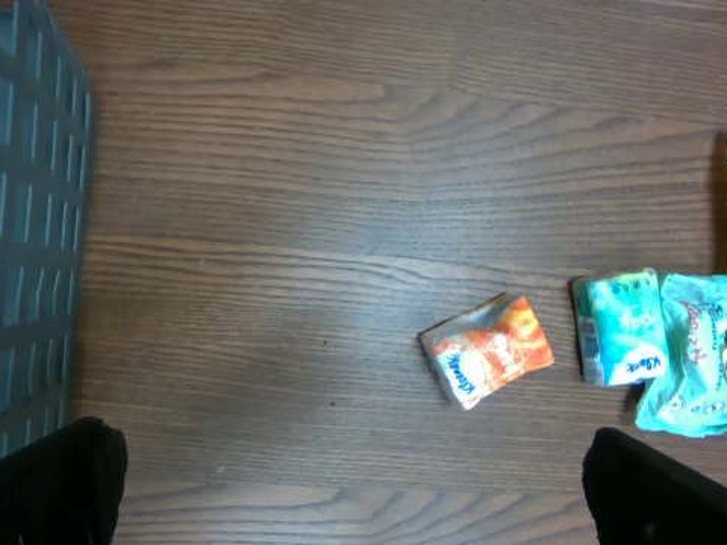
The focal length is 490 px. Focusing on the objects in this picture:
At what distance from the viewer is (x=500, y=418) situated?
353 millimetres

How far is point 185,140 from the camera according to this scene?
0.33 m

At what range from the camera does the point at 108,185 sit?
1.064 ft

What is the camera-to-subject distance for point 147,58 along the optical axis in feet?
1.08

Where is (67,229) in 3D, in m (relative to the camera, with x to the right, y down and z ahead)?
(-0.170, -0.025, 0.277)

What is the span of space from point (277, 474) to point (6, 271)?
0.692 ft

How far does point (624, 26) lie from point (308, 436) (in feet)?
1.26

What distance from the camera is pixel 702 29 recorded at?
385mm

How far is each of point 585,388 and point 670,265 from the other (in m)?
0.11

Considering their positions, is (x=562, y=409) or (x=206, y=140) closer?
(x=206, y=140)

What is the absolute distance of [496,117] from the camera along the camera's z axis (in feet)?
1.18

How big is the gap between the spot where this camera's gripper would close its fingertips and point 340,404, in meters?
0.25

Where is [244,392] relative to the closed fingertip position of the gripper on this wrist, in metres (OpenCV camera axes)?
(-0.077, 0.048, 0.236)

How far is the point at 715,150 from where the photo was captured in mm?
382

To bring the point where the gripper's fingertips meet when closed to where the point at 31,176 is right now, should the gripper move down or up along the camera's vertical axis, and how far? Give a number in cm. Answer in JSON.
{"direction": "up", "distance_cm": 7.8}

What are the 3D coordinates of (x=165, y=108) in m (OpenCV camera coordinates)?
(-0.135, -0.112, 0.331)

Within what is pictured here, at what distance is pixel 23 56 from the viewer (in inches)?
7.97

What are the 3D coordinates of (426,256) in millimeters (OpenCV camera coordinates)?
(44, -11, 350)

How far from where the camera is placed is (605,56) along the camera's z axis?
374 mm

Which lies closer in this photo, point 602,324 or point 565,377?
point 602,324

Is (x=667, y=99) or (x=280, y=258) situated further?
(x=667, y=99)

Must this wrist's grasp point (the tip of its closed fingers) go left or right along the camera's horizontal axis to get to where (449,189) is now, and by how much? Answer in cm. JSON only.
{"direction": "right", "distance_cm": 6.4}

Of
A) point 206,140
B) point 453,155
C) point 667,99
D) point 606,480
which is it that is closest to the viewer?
point 606,480

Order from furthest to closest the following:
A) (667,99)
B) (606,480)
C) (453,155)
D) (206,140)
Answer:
(667,99), (453,155), (206,140), (606,480)

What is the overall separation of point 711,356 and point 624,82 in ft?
0.68

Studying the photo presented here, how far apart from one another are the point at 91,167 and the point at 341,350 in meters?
0.21

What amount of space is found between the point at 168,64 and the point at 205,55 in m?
0.03
